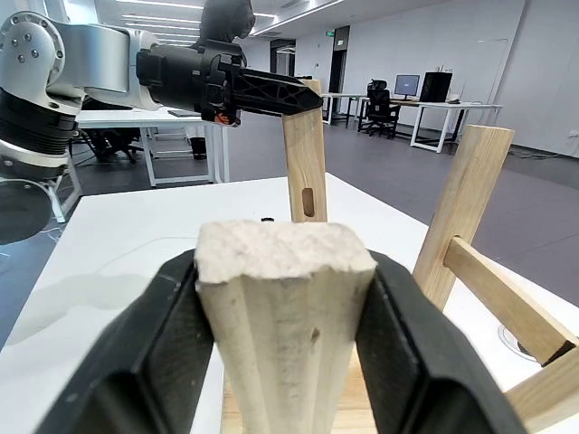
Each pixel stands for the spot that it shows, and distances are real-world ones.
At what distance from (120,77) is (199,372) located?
0.257 metres

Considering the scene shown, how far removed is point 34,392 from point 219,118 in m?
0.303

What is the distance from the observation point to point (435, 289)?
9.06 inches

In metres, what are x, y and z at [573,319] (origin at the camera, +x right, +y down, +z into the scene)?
(0.366, 0.113, 0.346)

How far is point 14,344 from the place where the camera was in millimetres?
290

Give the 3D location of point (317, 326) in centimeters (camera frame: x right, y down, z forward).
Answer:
(0.8, 2.6, 7.6)

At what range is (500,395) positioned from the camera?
48 millimetres

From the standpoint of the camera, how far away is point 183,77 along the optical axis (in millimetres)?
228

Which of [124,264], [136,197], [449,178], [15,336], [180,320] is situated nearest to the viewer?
[180,320]

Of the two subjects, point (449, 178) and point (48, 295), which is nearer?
point (449, 178)

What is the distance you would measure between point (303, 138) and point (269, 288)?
201 mm

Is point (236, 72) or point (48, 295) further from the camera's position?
point (48, 295)

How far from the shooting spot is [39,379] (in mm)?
259

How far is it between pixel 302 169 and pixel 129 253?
351 millimetres

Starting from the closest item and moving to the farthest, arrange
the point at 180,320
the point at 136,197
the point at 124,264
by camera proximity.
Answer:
the point at 180,320
the point at 124,264
the point at 136,197

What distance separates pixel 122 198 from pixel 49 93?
1.508 feet

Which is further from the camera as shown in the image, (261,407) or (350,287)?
(261,407)

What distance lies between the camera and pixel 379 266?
7.2 cm

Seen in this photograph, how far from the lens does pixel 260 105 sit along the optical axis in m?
0.232

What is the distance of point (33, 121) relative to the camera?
0.741 feet

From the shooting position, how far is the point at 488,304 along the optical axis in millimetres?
189

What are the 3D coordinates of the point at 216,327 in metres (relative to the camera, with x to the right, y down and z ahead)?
(-0.019, 0.026, 0.074)
